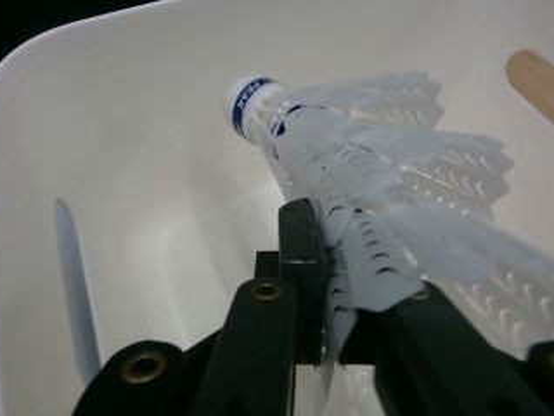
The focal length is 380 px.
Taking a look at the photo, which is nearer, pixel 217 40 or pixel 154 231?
pixel 217 40

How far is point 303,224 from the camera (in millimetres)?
94

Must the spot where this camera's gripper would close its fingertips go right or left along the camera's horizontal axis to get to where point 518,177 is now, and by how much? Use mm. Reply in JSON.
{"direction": "right", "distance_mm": 141}

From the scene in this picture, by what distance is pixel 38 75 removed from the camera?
0.15 meters

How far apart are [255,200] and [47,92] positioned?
0.486 ft

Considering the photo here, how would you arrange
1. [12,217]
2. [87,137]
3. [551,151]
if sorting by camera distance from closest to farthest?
[12,217], [87,137], [551,151]

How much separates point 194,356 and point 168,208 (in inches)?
7.91

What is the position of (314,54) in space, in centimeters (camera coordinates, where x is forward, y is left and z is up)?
(21.5, -2.2, 8.8)

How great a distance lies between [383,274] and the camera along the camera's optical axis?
3.08 inches

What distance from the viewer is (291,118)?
0.16m

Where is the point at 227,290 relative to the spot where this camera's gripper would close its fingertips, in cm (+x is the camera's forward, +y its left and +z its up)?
(12.8, 4.2, -4.6)

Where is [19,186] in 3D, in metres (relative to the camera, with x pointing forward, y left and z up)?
(0.129, 0.087, 0.007)

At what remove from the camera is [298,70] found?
0.722 ft

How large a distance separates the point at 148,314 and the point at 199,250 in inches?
2.04

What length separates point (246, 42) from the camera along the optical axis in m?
0.19

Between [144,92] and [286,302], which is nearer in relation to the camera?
[286,302]

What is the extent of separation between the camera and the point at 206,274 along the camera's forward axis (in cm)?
24.5

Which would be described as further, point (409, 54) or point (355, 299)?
point (409, 54)

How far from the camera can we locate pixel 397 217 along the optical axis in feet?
0.32

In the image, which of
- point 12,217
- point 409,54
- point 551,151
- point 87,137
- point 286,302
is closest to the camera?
point 286,302

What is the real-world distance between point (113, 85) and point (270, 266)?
0.14m

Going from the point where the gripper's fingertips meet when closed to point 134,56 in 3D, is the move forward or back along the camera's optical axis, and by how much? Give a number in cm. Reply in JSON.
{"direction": "forward", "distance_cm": 5.9}

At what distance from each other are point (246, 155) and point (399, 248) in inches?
7.23

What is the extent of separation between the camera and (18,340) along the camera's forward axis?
0.09 m

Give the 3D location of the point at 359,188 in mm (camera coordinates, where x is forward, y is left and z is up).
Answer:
(111, -25, 6)

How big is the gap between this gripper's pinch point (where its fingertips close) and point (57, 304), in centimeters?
8.6

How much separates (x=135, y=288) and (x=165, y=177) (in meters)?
0.07
